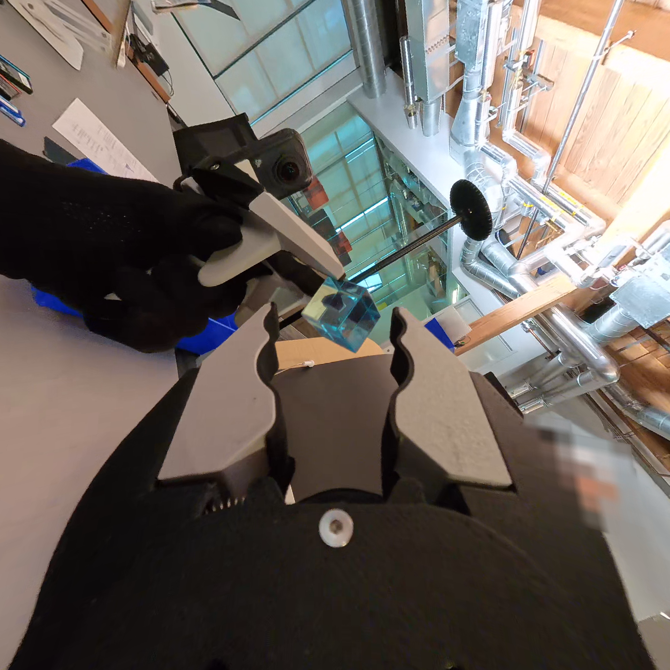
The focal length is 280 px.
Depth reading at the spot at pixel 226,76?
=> Around 12.9 ft.
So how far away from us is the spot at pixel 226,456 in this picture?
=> Roughly 0.2 ft.
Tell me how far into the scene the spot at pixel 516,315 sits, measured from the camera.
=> It's roughly 8.2 ft from the lens.
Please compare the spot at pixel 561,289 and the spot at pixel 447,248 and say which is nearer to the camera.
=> The spot at pixel 561,289.
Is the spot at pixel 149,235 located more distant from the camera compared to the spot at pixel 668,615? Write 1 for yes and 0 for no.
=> 0
